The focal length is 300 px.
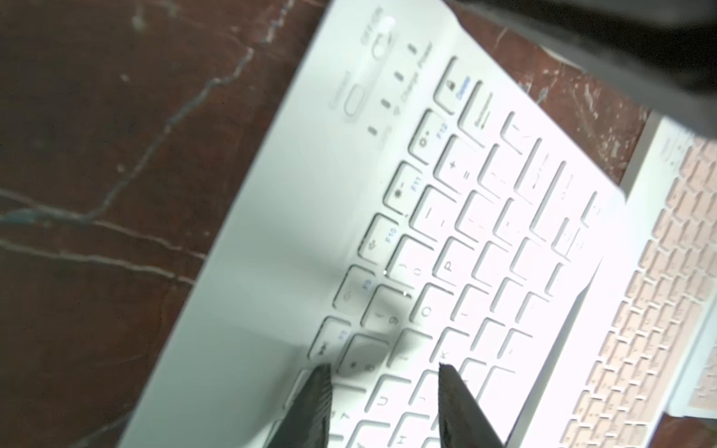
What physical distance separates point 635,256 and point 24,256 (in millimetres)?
229

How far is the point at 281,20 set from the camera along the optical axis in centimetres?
7.5

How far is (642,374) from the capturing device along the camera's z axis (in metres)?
0.180

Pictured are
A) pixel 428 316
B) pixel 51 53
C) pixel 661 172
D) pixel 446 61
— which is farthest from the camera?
pixel 661 172

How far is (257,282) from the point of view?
8.5 cm

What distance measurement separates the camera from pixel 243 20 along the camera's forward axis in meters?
0.072

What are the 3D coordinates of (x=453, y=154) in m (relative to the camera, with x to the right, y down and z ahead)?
(0.031, -0.021, 0.096)

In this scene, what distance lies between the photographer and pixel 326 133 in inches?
3.16

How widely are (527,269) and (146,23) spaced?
141 mm

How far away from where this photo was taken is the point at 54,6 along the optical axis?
0.063m

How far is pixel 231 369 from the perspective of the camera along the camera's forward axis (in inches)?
3.50

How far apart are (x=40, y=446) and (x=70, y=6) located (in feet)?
0.312

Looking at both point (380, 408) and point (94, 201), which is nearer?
point (94, 201)

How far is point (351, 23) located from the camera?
75 mm

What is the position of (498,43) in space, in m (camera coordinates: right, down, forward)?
(0.048, -0.058, 0.096)

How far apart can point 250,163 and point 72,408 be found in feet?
0.233

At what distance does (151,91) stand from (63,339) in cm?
5.8

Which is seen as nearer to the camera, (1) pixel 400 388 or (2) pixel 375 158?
(2) pixel 375 158

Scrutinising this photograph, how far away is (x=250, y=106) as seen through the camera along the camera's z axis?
0.078m

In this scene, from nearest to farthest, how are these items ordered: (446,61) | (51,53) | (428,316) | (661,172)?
1. (51,53)
2. (446,61)
3. (428,316)
4. (661,172)

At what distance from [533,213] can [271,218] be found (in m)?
0.098

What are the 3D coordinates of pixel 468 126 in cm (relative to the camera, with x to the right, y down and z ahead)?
(3.6, -3.0, 9.5)

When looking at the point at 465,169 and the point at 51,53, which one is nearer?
the point at 51,53
